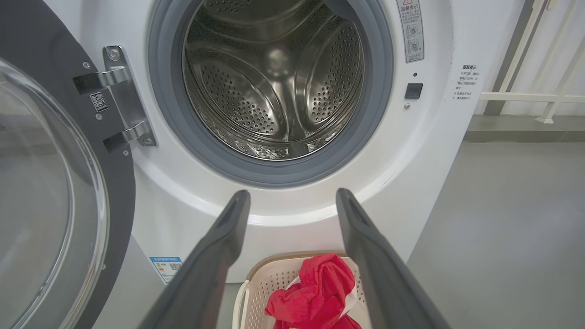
### How far is pixel (285, 263) from pixel (409, 176) (cm)?
about 29.8 centimeters

### For this image, is pixel (518, 138) less than 53 centimeters away from the camera?
no

### Find the depth of pixel (436, 273). Use cm.
about 55.8 centimeters

